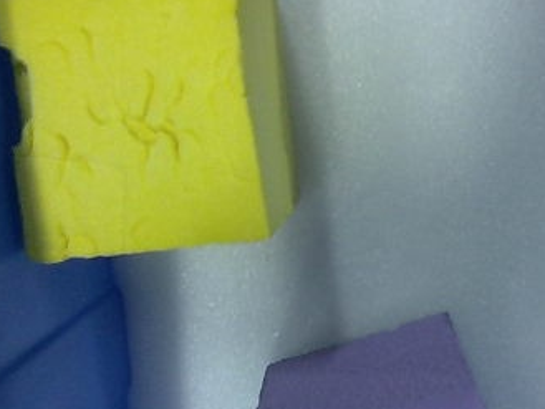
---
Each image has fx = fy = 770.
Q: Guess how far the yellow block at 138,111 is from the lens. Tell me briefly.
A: Looks like 16.9 centimeters.
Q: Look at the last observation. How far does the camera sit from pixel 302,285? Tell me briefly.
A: About 22.5 centimeters.
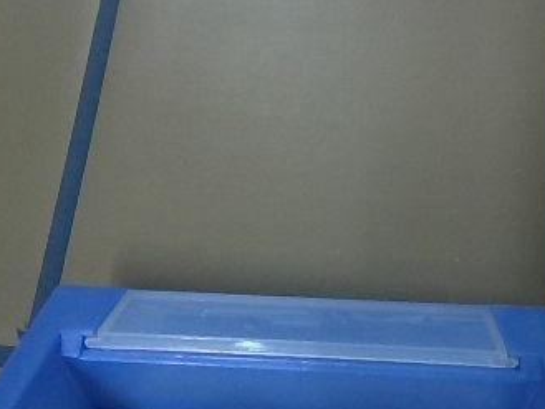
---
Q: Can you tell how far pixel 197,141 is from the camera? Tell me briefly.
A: Maybe 38.2 centimeters.
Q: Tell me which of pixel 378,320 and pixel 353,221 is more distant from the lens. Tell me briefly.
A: It's pixel 353,221.
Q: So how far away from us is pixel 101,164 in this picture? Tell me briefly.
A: Estimated at 38.5 centimeters.
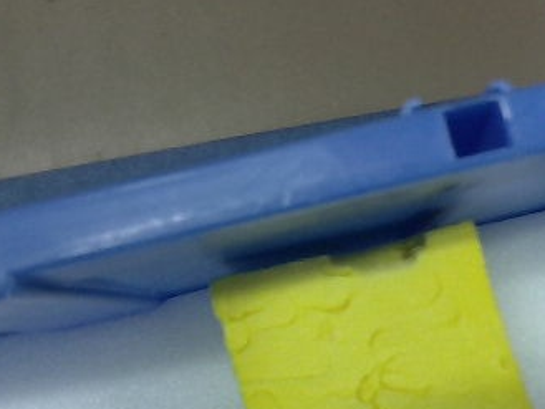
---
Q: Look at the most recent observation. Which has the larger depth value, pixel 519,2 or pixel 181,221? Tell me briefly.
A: Pixel 519,2, by depth.
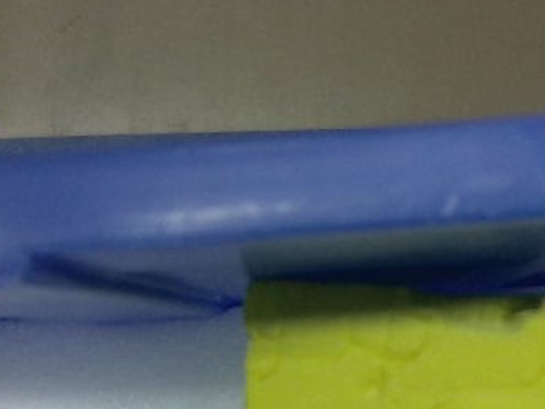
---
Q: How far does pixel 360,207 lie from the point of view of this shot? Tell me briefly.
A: I'd say 8.5 centimeters.
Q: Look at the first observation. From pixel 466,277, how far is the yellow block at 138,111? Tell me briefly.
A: Roughly 10.5 centimeters.
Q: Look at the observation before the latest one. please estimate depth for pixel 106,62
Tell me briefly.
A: About 26.9 centimeters from the camera.
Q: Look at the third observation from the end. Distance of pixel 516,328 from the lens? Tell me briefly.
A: I'd estimate 28.4 centimeters.
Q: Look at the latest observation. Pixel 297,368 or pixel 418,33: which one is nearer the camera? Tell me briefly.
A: Pixel 297,368 sits closer.
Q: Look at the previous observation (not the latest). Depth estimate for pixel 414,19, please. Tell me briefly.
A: About 26.5 centimeters.
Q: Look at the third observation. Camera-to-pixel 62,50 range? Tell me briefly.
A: Estimated at 27.1 centimeters.
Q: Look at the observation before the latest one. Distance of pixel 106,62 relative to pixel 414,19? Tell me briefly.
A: Looks like 10.6 centimeters.
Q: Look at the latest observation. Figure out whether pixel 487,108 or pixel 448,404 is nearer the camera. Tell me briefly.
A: The nearer one is pixel 448,404.
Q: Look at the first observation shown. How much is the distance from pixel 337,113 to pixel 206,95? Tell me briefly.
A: About 5.9 centimeters, straight-line.
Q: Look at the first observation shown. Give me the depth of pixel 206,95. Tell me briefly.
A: I'd say 16.6 centimeters.
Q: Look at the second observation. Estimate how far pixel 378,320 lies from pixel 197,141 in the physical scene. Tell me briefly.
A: My estimate is 14.0 centimeters.
